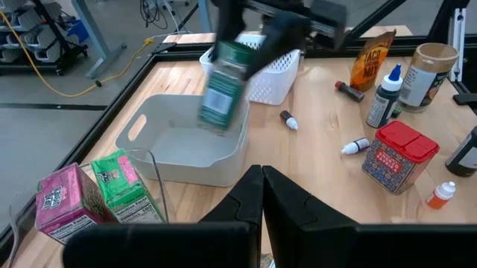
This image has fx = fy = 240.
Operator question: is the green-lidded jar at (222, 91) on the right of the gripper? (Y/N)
N
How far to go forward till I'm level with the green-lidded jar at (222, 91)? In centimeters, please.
About 17.4 centimeters
